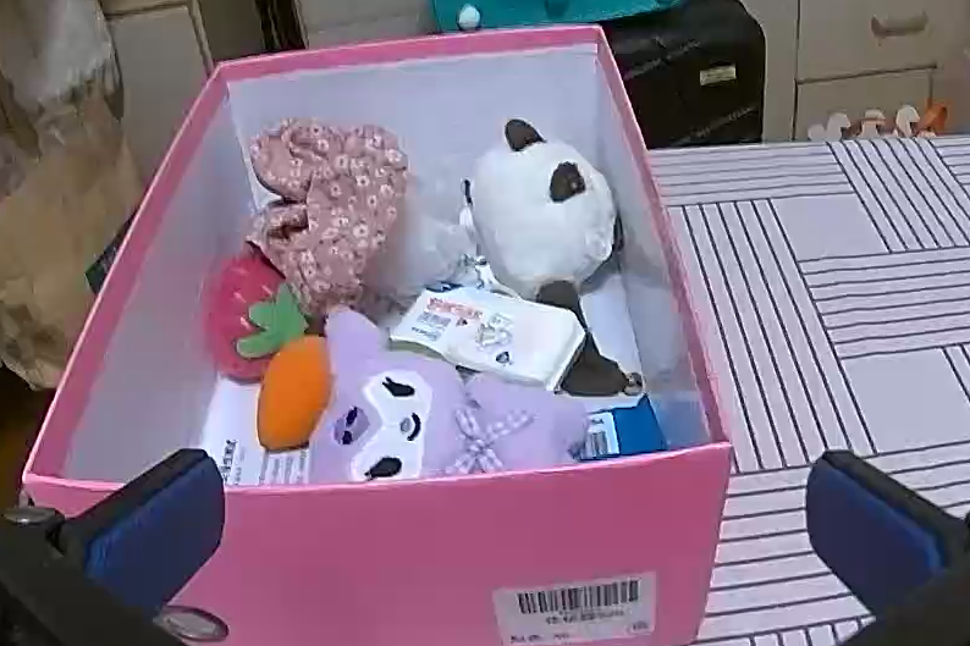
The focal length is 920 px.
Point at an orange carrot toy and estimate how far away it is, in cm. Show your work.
Location: (295, 397)
Endpoints: (295, 338), (295, 450)
Size in pixels = 450 − 338 = 112 px
Actual size ≈ 4.6 cm
Depth = focal length × actual size ÷ size in pixels = 920 × 4.6 ÷ 112 = 37.8 cm
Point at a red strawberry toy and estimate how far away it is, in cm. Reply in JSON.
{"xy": [240, 318], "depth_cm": 39.5}
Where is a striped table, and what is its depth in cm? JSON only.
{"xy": [960, 299], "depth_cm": 41.3}
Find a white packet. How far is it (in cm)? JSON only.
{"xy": [490, 336], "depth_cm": 38.6}
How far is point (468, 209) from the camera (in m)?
0.43
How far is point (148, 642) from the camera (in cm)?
7.0
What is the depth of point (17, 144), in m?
1.08
